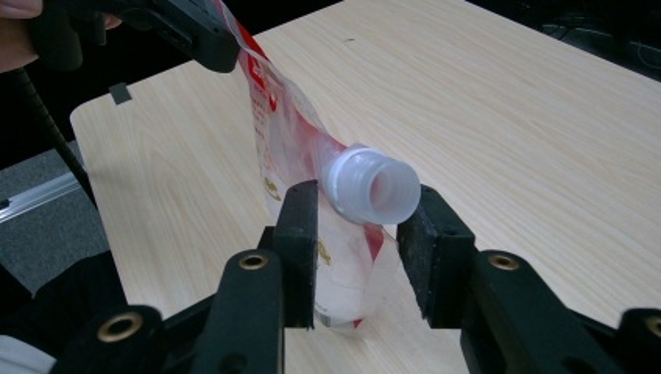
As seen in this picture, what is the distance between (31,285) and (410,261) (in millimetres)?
1257

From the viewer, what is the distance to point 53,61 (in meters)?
0.214

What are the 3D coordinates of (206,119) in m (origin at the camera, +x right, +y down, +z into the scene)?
(-0.148, -0.083, 0.407)

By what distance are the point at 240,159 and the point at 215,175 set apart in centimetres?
3.1

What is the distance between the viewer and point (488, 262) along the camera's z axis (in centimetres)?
6.9

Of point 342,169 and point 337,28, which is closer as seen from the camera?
point 342,169

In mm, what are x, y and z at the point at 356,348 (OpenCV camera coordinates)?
(20, 116, 245)

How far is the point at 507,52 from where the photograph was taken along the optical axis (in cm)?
45.0

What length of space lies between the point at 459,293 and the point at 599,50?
5.949 feet

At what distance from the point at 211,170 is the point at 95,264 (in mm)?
195

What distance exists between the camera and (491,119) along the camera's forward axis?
37.6 centimetres

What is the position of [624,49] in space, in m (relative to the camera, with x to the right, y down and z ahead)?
(1.220, -0.575, 1.390)

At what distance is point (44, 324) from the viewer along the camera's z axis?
1.116ft

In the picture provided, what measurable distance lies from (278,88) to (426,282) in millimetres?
115

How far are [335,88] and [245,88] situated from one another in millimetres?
118

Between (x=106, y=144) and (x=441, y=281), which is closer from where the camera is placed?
(x=441, y=281)

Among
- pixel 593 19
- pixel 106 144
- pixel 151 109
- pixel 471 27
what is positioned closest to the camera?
pixel 106 144

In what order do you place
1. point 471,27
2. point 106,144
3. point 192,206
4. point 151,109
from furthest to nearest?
1. point 471,27
2. point 151,109
3. point 106,144
4. point 192,206

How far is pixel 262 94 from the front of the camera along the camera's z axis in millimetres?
168

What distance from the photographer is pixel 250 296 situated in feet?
0.193

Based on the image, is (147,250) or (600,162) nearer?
(147,250)

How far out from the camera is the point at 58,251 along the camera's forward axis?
1.016 meters

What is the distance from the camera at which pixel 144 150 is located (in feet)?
1.251
